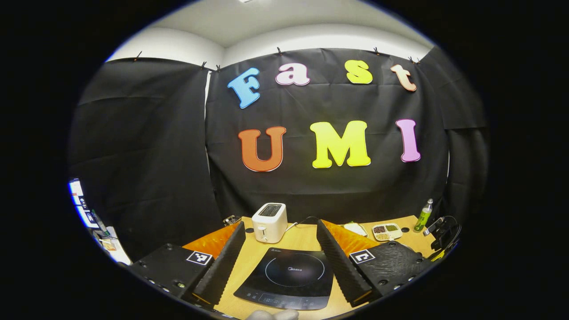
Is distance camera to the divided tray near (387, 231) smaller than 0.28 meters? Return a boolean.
False
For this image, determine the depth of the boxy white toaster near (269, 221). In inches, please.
Roughly 20.5 inches.
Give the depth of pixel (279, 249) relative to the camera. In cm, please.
Roughly 45.4 centimeters.
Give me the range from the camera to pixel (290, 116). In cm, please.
Roughly 77.3 centimeters.
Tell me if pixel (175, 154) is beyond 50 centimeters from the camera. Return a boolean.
True
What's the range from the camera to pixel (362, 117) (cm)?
Roughly 67.9 centimeters.
